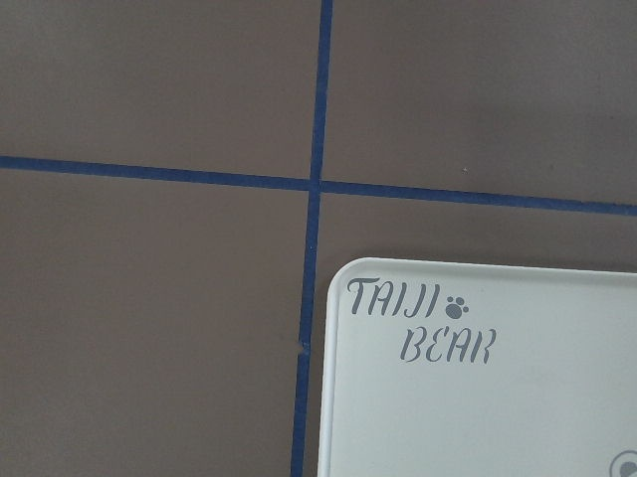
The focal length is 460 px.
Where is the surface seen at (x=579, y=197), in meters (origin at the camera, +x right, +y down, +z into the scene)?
(0.228, -0.039, 0.405)

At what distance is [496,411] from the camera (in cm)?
39.1

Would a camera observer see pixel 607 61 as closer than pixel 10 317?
No

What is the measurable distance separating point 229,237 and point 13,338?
0.188 meters

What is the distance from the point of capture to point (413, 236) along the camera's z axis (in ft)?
1.289

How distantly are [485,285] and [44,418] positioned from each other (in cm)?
37.5

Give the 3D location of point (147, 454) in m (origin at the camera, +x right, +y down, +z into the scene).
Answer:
(-0.137, 0.172, 0.371)

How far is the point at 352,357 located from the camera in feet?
1.258

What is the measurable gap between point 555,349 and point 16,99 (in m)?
0.495

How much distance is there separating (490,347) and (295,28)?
0.317 m

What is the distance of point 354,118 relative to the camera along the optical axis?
0.393 meters

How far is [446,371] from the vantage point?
0.389 metres

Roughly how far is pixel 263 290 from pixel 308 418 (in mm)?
112

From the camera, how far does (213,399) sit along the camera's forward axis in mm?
376

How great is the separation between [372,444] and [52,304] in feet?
0.929

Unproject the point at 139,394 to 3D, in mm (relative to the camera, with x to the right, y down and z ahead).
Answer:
(-144, 123, 372)

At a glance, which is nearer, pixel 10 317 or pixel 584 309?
pixel 10 317

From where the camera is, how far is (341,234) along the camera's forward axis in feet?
1.275

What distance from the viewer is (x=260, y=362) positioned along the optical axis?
380 millimetres

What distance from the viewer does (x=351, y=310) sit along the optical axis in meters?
0.385
